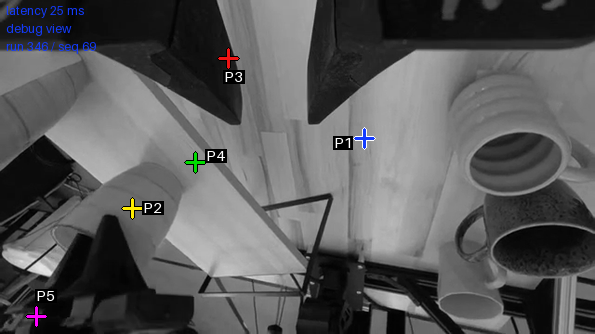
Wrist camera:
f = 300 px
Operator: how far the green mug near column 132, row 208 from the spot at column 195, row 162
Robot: 7.5 cm.
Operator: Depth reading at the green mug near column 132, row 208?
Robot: 28.7 cm.
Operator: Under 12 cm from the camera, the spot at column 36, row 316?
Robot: No.
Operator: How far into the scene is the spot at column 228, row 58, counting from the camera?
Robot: 9.2 cm.
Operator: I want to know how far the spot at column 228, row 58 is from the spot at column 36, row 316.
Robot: 27.5 cm.
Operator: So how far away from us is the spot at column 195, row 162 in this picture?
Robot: 32.3 cm.
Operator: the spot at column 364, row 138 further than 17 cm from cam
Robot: Yes.
